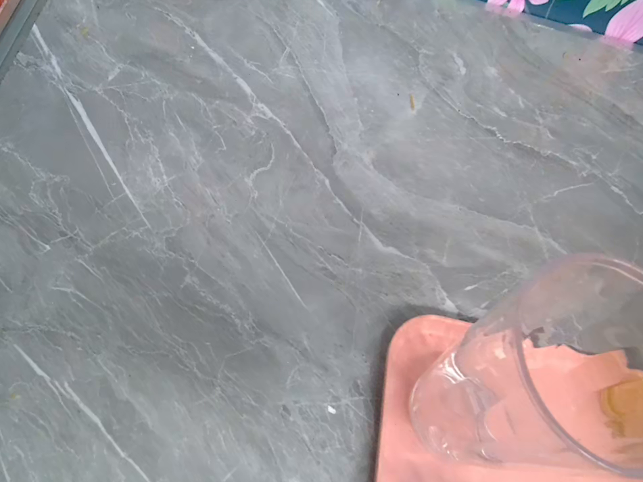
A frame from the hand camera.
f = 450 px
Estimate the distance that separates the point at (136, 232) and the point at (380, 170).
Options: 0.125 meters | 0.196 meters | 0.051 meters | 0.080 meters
0.196 meters
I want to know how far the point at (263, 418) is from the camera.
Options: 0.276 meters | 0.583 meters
0.276 meters
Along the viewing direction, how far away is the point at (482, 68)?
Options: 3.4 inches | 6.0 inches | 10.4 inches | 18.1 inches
18.1 inches
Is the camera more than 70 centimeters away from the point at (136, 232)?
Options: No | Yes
No
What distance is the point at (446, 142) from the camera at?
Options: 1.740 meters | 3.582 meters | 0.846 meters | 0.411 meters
0.411 meters
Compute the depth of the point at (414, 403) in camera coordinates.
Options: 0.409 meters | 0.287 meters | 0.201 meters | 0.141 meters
0.287 meters
